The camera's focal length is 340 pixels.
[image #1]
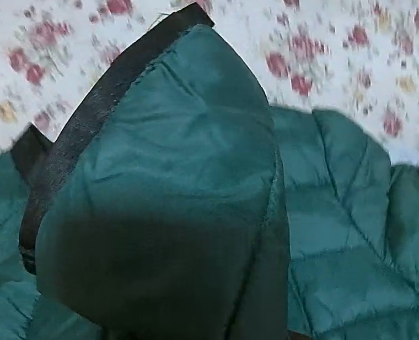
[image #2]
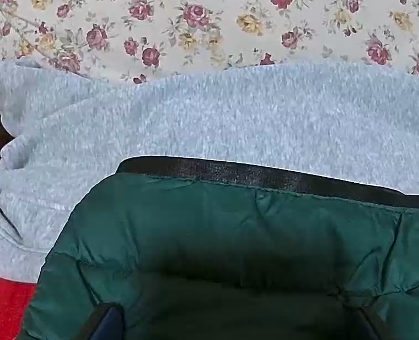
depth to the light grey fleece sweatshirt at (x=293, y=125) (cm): 29.1
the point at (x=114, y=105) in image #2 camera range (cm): 29.1
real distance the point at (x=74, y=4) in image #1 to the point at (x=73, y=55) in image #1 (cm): 5.6
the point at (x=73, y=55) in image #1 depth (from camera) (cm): 29.7
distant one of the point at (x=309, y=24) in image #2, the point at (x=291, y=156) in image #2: point at (x=309, y=24) in image #2
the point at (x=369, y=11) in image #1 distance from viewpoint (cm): 33.9
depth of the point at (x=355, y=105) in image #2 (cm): 30.4
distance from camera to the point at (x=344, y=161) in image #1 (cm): 25.3
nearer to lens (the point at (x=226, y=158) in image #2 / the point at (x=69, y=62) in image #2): point at (x=226, y=158) in image #2
